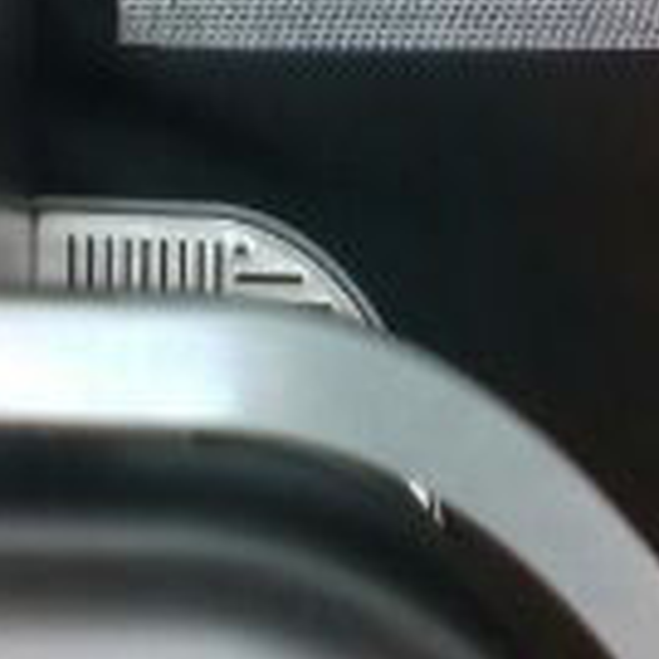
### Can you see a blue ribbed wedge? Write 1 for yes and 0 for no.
0

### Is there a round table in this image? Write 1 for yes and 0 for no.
0

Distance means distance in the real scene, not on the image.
### Measure the spot at [427, 109] to the spot at [617, 75], straight line. Reply in plain English.
Straight-line distance, the spot at [427, 109] to the spot at [617, 75]: 2.5 inches.

### Less than 30 inches between the lens and the drip tray at [187, 261]? Write 1 for yes and 0 for no.
1

